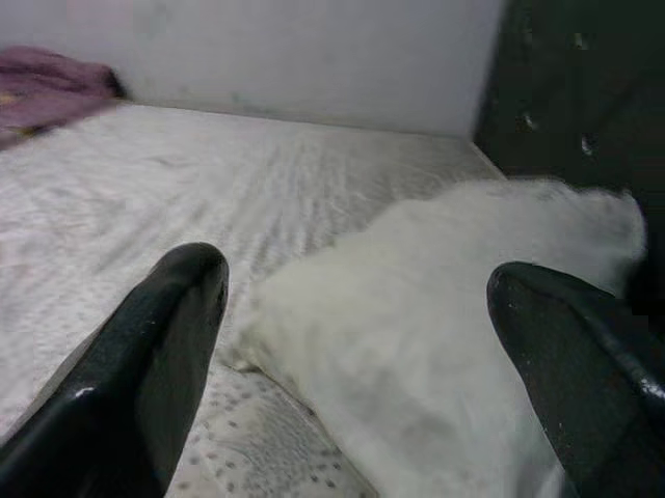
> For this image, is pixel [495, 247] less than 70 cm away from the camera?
Yes
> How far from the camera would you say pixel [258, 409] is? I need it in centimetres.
42.7 cm
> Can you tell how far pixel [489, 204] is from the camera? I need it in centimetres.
53.3 cm
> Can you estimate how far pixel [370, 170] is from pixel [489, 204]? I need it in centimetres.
59.3 cm
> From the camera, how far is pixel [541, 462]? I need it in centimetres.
27.2 cm
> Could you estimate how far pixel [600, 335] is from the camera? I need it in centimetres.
6.7 cm
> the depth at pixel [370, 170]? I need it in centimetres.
109.8 cm
